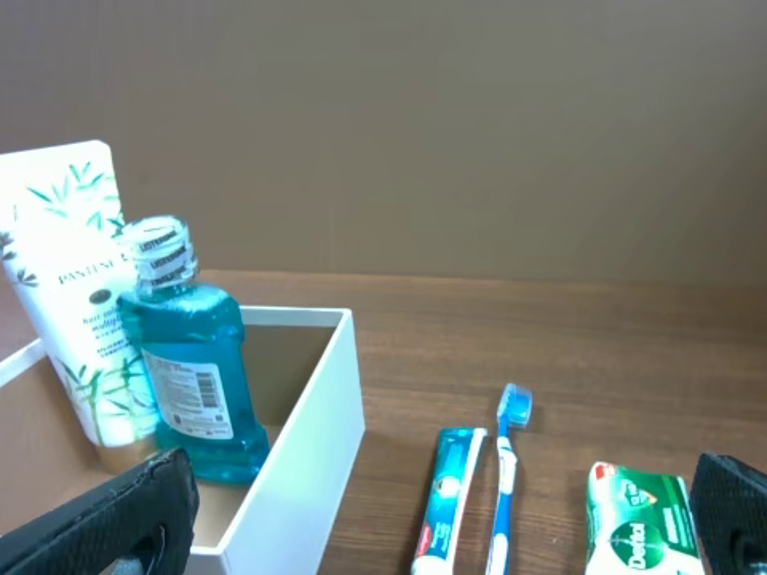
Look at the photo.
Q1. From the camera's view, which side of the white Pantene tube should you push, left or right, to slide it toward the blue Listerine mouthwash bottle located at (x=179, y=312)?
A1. left

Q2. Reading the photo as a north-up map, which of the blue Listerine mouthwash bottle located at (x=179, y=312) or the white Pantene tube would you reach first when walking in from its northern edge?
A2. the white Pantene tube

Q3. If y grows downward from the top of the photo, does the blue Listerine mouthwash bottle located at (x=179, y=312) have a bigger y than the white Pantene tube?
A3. yes

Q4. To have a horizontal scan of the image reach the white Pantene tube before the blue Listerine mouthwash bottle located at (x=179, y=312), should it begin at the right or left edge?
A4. left

